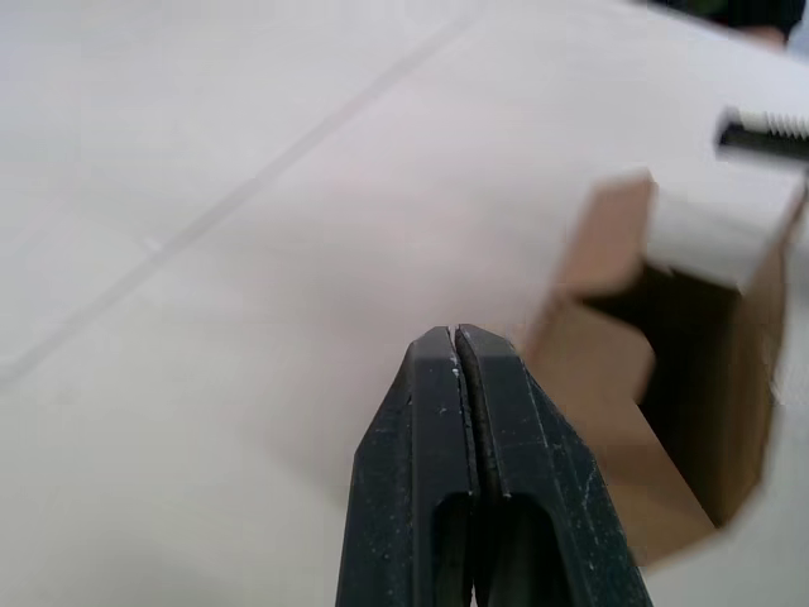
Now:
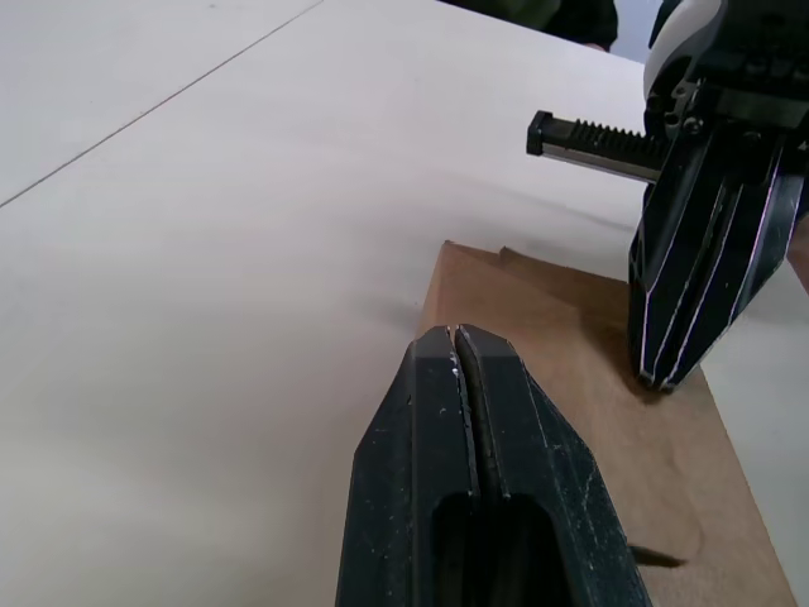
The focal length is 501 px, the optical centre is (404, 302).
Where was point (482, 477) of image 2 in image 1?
on the gripper
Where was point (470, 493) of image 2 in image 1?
on the gripper
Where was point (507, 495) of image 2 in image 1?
on the gripper
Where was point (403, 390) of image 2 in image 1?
on the gripper
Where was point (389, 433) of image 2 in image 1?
on the gripper
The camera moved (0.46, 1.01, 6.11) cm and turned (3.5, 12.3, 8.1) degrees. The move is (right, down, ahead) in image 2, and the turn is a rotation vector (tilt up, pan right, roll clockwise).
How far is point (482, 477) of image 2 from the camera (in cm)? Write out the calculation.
In image 1: it moves with the camera, so can't triangulate
Depth by eye ≈ 6.1 cm
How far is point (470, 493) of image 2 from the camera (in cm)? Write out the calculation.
In image 1: it moves with the camera, so can't triangulate
Depth by eye ≈ 5.8 cm
